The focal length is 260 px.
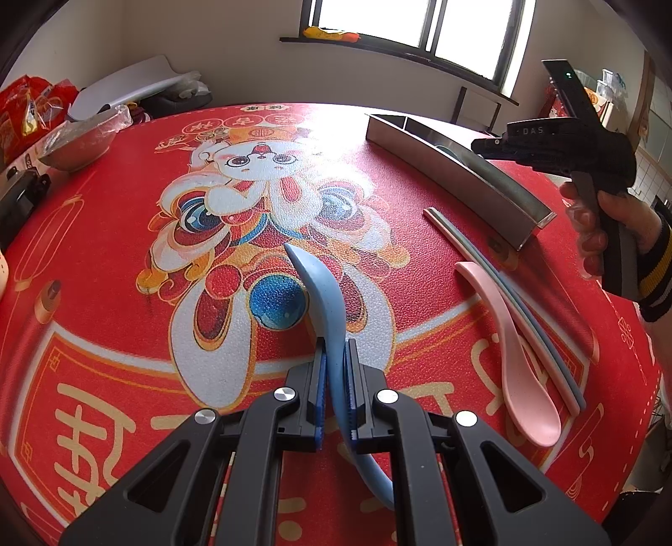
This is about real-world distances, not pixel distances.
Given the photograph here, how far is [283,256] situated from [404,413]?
5.11 inches

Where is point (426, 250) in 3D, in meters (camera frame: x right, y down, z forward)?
(0.073, -0.023, 0.196)

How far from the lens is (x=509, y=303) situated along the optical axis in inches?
6.48

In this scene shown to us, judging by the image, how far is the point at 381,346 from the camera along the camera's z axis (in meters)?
0.139

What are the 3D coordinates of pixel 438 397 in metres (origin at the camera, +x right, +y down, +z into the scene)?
(0.056, 0.064, 0.122)

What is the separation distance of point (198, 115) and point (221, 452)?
56.1 cm

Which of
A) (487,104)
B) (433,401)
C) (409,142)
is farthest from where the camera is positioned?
(487,104)

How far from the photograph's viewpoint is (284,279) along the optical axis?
0.160 meters

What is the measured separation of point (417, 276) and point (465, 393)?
0.285ft

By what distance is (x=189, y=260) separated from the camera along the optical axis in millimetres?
159

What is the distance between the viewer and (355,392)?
84 millimetres

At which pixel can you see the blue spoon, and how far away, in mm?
(325, 303), 120 mm

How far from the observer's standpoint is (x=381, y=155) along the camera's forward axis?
31.0cm

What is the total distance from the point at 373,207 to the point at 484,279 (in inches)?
4.54

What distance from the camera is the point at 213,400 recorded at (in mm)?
106

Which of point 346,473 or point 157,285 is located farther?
point 157,285

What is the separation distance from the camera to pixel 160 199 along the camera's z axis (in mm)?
201

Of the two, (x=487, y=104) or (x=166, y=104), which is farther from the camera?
(x=487, y=104)
